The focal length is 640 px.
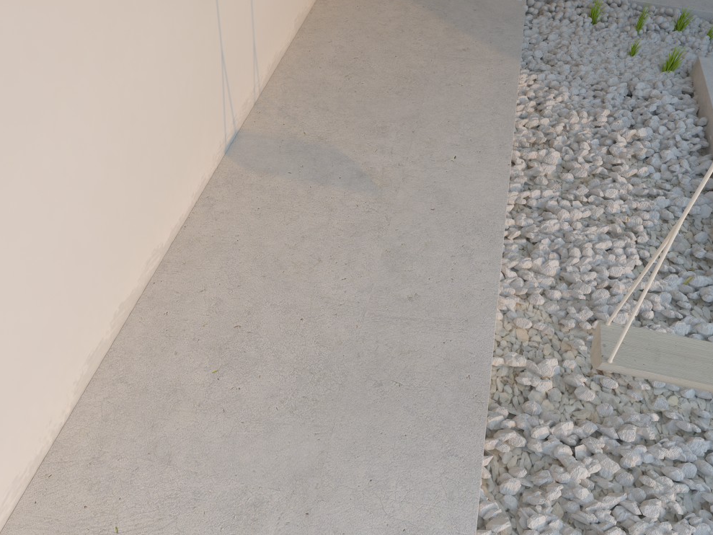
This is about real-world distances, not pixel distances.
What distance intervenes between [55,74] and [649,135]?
2379 millimetres

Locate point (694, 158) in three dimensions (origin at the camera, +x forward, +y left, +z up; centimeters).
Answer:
(270, -140, 45)

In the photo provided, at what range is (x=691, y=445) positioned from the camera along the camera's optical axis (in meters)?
1.72

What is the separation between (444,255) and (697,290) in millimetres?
886

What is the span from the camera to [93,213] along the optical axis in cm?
160

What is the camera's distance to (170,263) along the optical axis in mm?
2052

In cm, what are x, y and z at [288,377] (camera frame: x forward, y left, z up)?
(177, 19, -31)

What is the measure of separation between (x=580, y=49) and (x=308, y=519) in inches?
110

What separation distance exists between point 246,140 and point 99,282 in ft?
3.45

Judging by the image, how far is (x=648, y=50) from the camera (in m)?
3.36

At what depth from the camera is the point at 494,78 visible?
3.02m

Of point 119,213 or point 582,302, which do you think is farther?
point 582,302

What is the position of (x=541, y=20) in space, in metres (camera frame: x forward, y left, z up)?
(3.54, -0.98, 1.30)

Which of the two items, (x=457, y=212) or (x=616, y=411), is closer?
(x=616, y=411)

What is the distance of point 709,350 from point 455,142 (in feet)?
4.75

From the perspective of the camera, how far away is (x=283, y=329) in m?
1.89

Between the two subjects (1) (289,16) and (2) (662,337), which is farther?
(1) (289,16)

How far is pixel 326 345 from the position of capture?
186 centimetres

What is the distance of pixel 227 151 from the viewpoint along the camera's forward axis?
249 cm

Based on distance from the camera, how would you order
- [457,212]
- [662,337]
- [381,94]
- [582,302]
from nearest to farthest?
[662,337]
[582,302]
[457,212]
[381,94]

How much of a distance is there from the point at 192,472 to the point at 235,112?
1474mm

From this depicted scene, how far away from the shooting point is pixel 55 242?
146 cm

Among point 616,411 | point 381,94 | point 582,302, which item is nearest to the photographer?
point 616,411
